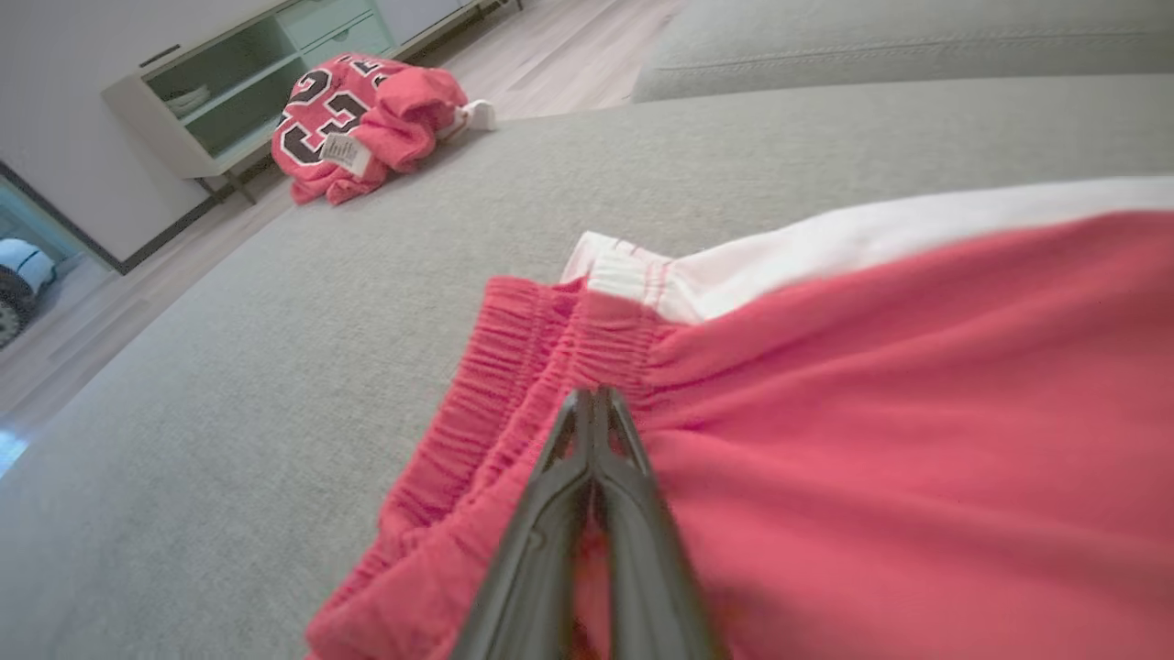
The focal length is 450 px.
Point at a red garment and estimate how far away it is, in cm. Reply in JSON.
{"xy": [340, 93], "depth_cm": 39.0}
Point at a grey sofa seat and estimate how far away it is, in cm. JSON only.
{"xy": [744, 44], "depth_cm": 40.1}
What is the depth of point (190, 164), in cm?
162.8
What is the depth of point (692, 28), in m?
0.442
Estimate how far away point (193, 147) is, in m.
1.549
